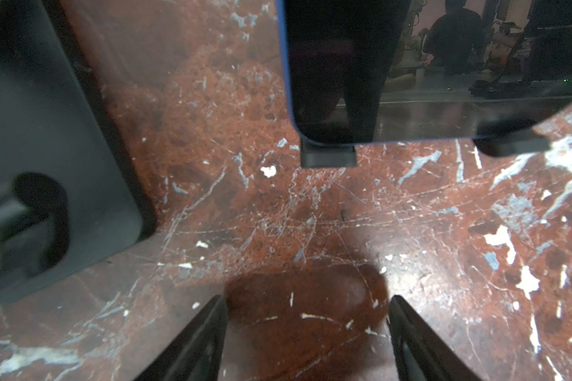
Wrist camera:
Robot, how far are your fingertips from the empty black stand at (63, 124)?
4.8 in

